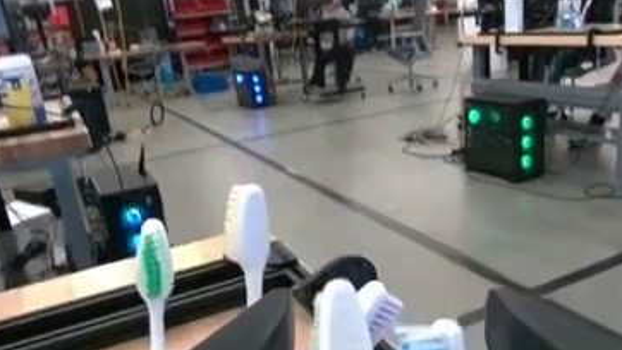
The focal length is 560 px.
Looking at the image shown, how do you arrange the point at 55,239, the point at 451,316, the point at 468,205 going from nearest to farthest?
the point at 451,316
the point at 55,239
the point at 468,205

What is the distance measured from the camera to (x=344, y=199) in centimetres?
324.4

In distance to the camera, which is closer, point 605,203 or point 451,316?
point 451,316

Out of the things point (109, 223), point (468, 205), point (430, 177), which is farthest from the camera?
point (430, 177)

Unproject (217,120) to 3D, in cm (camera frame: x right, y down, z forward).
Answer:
(-91.7, -52.6, 565.8)

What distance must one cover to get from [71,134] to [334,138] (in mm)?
3267

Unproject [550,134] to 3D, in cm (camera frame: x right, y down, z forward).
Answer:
(155.8, -26.1, 354.4)

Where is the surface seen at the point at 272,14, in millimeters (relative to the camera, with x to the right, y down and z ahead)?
(-388, -1659, 5969)

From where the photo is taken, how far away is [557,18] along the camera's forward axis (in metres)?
3.22

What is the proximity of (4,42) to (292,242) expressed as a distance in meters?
1.61

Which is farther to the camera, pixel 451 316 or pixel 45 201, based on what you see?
pixel 45 201

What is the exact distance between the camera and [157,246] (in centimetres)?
21.0

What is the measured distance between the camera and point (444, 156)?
3879mm

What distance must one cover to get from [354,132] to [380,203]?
5.928 ft

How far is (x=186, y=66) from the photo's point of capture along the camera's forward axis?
6.28 metres

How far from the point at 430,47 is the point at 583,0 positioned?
9.978 ft

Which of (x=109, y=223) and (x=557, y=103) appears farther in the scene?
(x=557, y=103)

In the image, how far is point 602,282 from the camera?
2.03 meters

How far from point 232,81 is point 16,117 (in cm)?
468.6

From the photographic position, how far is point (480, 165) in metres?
3.39

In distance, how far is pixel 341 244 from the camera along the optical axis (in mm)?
2635

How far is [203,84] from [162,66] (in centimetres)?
47.2

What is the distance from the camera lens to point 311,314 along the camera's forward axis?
476 mm
